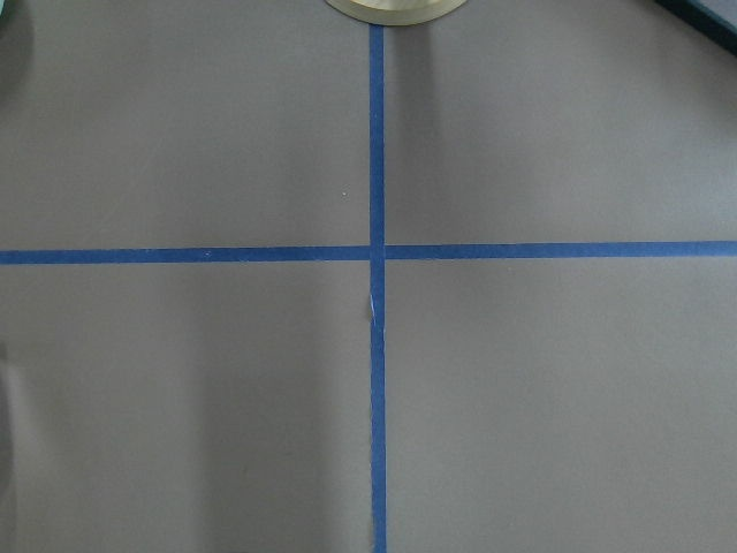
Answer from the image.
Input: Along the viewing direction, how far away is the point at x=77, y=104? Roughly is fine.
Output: 0.38 m
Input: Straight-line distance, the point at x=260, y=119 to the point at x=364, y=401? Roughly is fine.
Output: 0.21 m
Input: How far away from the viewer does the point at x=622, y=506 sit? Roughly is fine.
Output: 0.36 m
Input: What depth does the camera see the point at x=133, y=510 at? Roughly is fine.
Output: 0.37 m
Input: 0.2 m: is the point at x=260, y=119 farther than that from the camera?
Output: Yes
